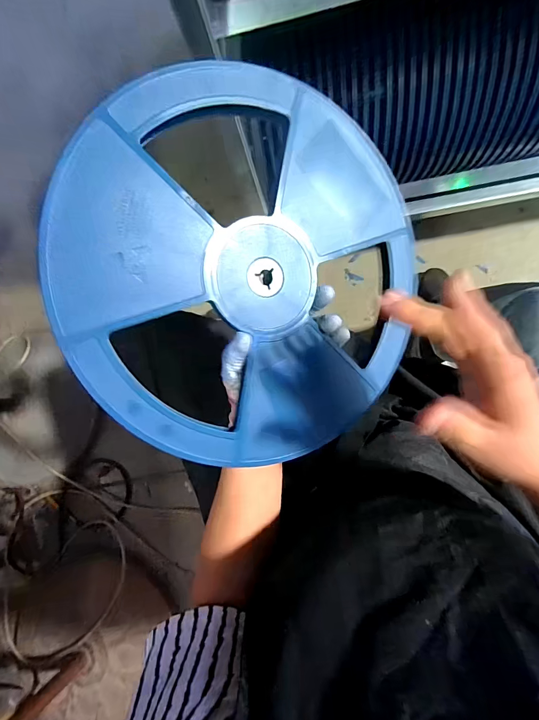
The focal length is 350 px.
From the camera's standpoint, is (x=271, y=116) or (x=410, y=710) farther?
(x=271, y=116)

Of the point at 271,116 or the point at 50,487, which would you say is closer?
the point at 271,116

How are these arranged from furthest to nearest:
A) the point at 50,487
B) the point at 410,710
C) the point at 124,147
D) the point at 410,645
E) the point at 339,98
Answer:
the point at 50,487 > the point at 339,98 > the point at 124,147 > the point at 410,645 > the point at 410,710

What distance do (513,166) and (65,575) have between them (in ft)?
5.195

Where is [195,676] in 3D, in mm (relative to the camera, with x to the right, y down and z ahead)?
(-52, 221, 244)

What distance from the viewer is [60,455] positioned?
97.6 cm

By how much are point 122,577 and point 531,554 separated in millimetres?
952

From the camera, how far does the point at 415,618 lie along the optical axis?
221mm

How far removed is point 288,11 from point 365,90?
6.83 inches

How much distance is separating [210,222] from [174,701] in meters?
0.337

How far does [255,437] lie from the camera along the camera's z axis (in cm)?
30.9

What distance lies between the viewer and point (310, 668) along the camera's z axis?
7.97 inches

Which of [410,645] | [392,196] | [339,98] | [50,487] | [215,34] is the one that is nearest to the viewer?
[410,645]

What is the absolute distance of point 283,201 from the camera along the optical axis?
0.998 ft

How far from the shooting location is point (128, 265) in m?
0.259

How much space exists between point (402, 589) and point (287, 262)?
264 millimetres

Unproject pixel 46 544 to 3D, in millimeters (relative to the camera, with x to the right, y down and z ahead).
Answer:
(-615, 506, 961)

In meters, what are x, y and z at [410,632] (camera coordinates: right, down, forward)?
(0.086, 0.166, 0.213)

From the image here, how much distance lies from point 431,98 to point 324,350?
48.3 cm

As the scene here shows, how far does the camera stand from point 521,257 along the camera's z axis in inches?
33.62

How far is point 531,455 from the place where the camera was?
0.220m

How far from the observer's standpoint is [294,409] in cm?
32.3

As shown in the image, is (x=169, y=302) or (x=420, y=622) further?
(x=169, y=302)
